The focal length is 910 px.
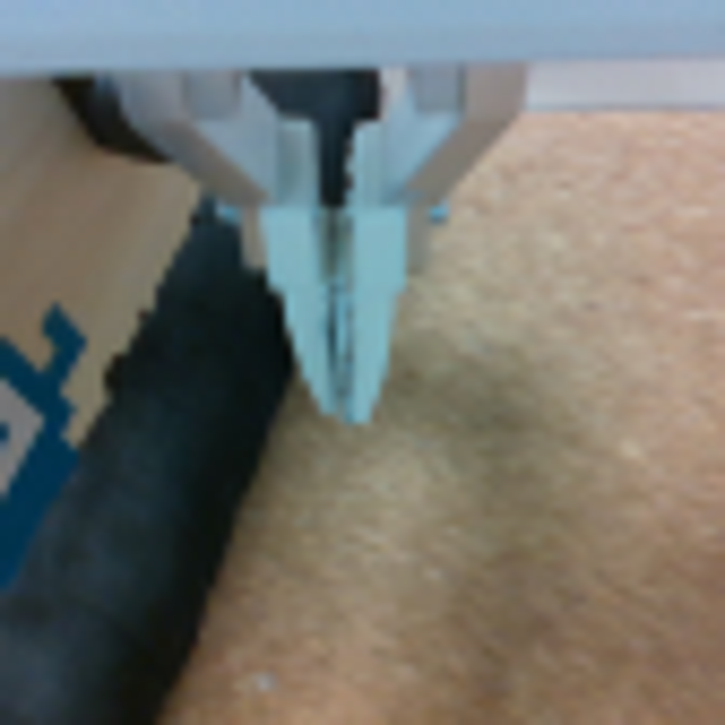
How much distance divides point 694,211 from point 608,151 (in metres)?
0.049

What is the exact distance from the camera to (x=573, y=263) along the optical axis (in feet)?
1.155

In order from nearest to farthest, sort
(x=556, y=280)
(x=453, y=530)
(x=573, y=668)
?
(x=573, y=668), (x=453, y=530), (x=556, y=280)

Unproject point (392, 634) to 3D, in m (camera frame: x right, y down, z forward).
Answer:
(0.007, 0.086, 0.289)

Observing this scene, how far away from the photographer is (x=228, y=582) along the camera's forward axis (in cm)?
31.3

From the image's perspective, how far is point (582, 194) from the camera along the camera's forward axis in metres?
0.371

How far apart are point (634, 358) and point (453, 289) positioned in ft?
0.249

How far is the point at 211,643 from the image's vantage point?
303 mm

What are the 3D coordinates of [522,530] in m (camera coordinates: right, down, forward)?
(0.049, 0.055, 0.297)

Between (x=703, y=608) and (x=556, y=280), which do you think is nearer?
(x=703, y=608)

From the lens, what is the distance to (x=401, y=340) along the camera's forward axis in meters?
0.351

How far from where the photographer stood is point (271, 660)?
295 mm

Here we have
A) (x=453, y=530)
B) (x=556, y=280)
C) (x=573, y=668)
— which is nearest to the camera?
(x=573, y=668)

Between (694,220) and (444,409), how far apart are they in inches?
4.83

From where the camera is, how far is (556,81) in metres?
0.396

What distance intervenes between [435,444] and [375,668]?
8.0 cm

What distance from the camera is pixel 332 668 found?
288mm

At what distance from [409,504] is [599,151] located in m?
0.175

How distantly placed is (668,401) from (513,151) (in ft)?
0.456

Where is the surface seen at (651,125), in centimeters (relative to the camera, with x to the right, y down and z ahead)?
(11.7, -10.0, 38.3)

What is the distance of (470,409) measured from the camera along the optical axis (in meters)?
0.327

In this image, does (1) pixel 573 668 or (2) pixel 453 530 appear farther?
(2) pixel 453 530

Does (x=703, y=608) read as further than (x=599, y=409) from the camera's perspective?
No
